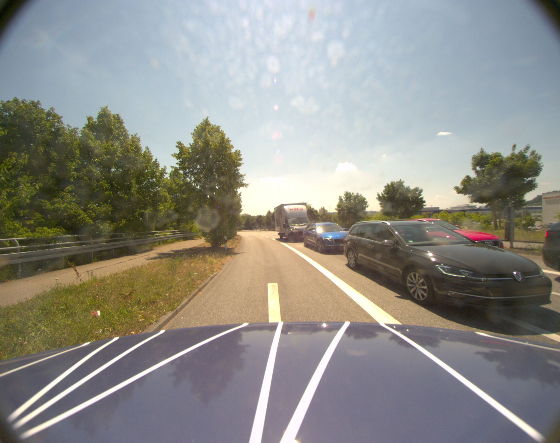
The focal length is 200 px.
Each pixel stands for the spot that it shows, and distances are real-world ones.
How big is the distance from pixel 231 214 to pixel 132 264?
53.5 ft

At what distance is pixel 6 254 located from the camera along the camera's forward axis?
18.6 feet

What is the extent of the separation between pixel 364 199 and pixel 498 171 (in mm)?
22913

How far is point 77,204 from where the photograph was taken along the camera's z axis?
27.9 feet

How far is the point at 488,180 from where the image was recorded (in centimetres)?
1843

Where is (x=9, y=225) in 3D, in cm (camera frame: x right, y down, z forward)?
(-865, 5, 627)

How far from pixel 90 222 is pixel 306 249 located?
10.4 metres

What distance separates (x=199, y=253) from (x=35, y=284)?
5.83 metres

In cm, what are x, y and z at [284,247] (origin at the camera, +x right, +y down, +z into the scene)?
(22, 161, 1352)

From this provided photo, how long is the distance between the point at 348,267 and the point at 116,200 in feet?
40.5

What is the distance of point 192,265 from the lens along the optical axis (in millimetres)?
7728

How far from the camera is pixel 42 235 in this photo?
6.63 m

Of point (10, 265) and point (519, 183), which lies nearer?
point (10, 265)

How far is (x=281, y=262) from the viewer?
849 centimetres

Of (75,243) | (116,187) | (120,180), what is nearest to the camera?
(75,243)

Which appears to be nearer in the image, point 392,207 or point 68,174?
point 68,174

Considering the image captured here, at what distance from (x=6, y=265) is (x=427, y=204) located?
40811 mm

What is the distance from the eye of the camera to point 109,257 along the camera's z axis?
9800 millimetres

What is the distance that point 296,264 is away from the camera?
784 centimetres

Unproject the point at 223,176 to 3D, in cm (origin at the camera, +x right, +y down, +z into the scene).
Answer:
(-366, -296, 1241)

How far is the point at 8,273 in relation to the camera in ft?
22.3

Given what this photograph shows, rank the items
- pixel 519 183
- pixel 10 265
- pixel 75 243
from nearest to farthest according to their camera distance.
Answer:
pixel 10 265, pixel 75 243, pixel 519 183
